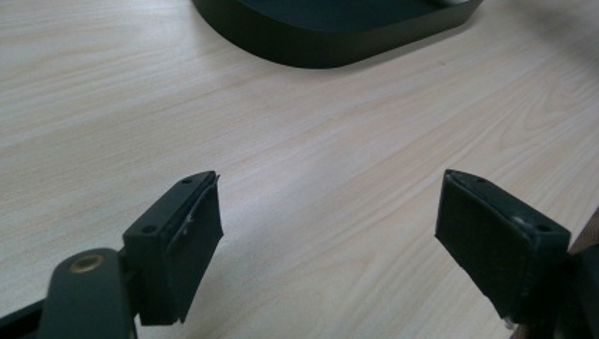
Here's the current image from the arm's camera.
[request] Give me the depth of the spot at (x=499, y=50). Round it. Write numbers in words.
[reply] twenty-eight centimetres
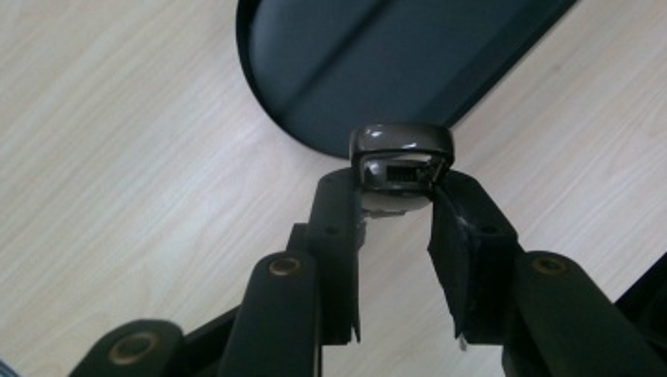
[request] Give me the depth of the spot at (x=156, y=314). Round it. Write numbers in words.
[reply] twenty-eight centimetres
